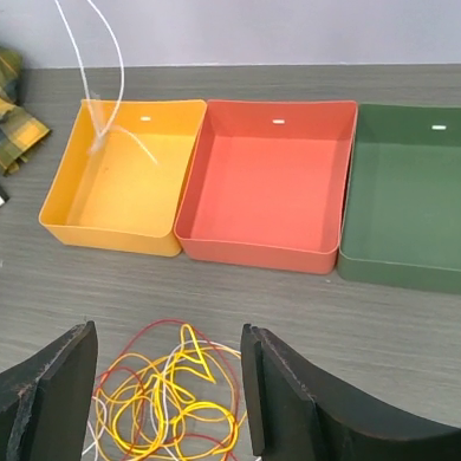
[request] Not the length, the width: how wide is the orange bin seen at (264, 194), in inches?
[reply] 7.5in
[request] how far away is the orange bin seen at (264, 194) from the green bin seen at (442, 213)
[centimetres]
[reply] 20.6cm
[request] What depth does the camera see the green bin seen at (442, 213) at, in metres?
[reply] 0.524m
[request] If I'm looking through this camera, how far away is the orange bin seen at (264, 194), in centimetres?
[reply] 59.0cm
